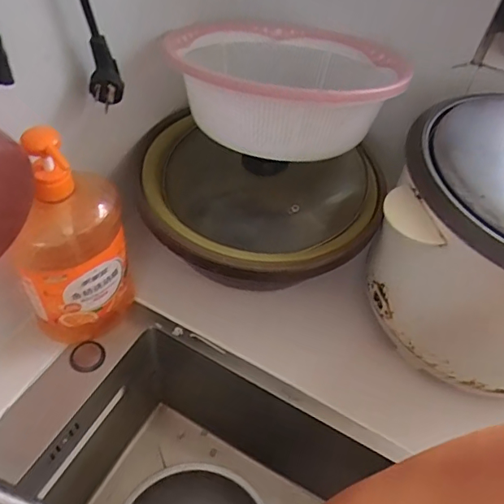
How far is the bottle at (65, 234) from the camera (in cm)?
51.0
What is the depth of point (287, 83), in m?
0.56
